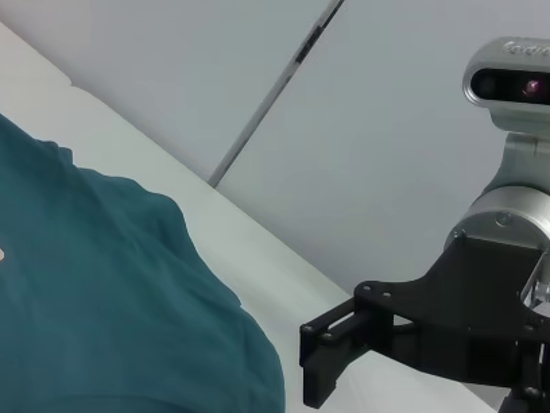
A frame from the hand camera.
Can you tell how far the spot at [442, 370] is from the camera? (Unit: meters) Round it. 0.37 m
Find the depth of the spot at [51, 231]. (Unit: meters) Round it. 0.52 m
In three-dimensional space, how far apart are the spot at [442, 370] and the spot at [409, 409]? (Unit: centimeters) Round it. 32 cm
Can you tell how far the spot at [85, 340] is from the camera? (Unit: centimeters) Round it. 44 cm
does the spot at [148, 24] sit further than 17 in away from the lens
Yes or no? yes
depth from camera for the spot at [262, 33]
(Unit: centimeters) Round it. 86 cm
